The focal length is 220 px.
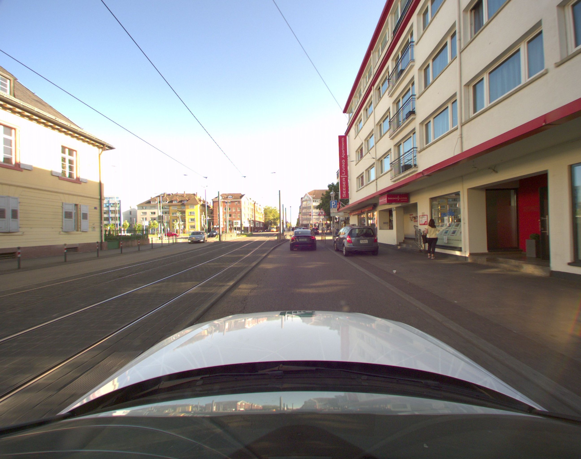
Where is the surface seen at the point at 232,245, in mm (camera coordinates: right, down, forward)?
(-5788, 1599, 20241)

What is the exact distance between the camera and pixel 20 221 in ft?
42.6

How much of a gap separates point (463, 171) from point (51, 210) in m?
23.6

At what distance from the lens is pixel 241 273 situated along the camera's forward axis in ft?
23.8

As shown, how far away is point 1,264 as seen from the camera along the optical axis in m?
11.5

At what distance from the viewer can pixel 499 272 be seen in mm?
6328

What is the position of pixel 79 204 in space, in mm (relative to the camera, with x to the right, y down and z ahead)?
(-16394, -1784, 16529)

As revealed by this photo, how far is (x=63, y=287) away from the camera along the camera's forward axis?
20.0 ft

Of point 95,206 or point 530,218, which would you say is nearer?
point 530,218

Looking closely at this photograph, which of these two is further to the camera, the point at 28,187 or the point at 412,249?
the point at 28,187

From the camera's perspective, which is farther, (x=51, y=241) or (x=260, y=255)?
(x=51, y=241)

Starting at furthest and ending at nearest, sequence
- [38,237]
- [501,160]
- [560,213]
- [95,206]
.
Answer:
[95,206] > [38,237] > [501,160] > [560,213]

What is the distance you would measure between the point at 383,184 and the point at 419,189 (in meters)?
4.84

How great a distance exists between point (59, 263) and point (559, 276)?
20394 millimetres

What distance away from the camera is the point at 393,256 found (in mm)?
10537

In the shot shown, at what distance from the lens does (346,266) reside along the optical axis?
8478 millimetres

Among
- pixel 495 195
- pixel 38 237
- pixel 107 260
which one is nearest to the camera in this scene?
pixel 495 195

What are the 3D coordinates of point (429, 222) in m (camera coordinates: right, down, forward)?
(6.01, -0.25, 9.70)

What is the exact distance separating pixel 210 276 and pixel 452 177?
10040 millimetres

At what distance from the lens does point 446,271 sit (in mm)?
6796

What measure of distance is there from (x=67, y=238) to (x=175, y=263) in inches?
479

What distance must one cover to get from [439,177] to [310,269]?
257 inches

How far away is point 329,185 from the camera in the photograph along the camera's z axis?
1874 inches
